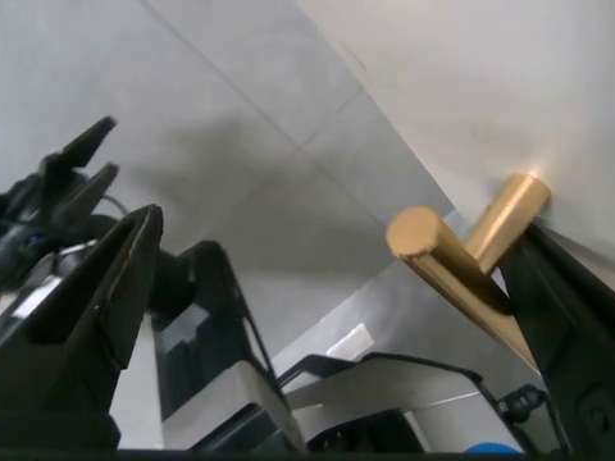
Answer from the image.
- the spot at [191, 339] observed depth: 49.3cm
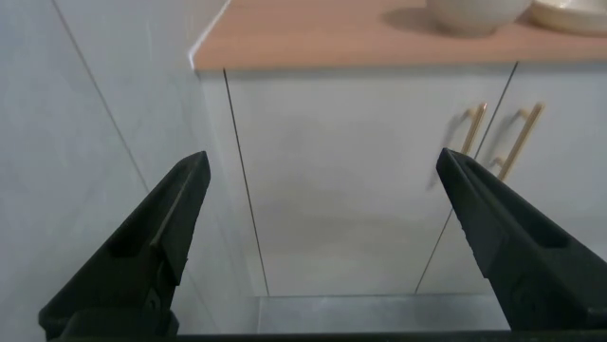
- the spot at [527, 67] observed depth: 39.6cm
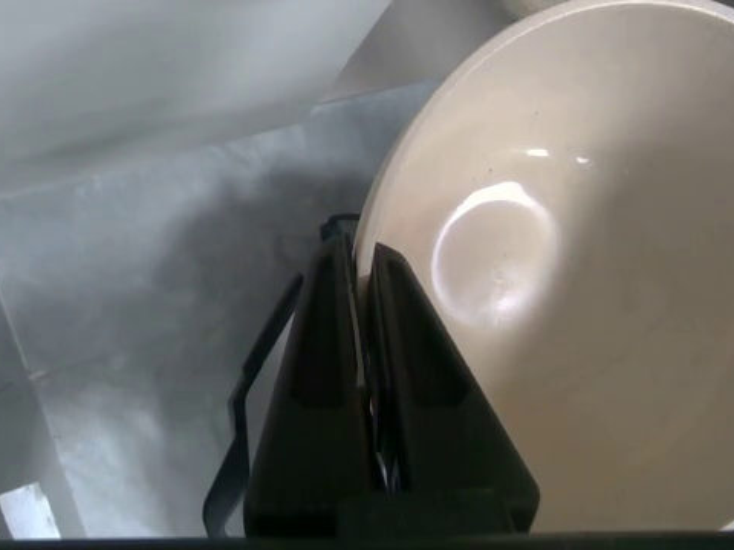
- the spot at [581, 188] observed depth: 16.3cm
